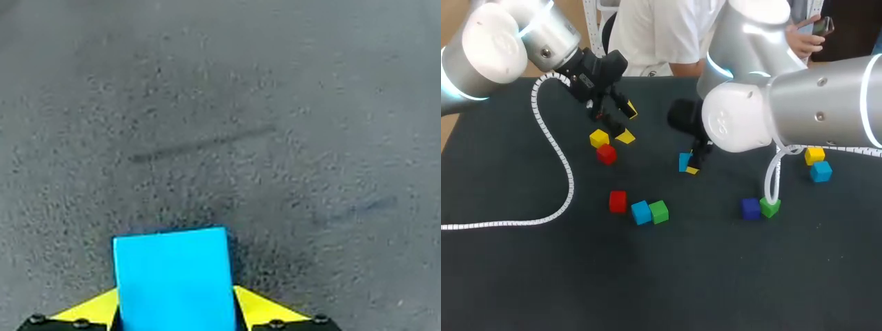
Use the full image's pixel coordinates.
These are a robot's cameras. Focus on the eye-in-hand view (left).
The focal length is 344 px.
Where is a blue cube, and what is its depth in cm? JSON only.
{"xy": [172, 276], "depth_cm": 8.5}
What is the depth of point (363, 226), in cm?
11.1
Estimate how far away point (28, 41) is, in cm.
13.5
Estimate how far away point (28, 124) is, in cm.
12.5
